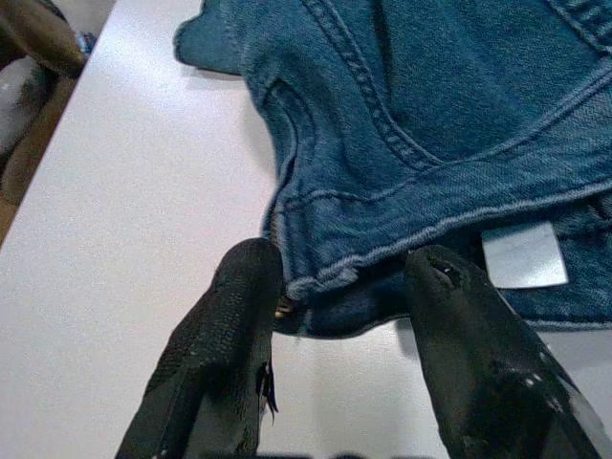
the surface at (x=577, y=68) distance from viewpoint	5 in.
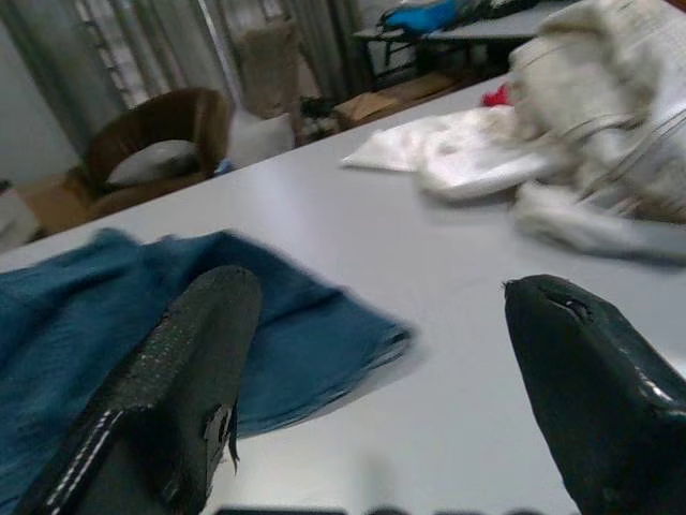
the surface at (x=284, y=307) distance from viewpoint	12 in.
